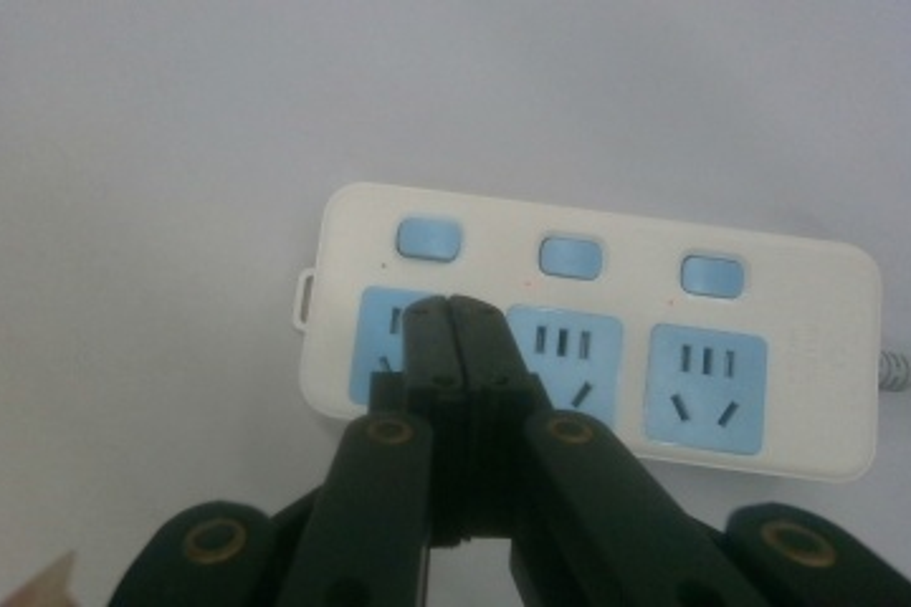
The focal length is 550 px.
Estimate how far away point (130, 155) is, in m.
0.198
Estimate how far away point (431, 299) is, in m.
0.127
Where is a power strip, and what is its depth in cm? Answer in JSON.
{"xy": [750, 367], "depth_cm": 15.7}
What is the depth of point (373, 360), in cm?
15.9
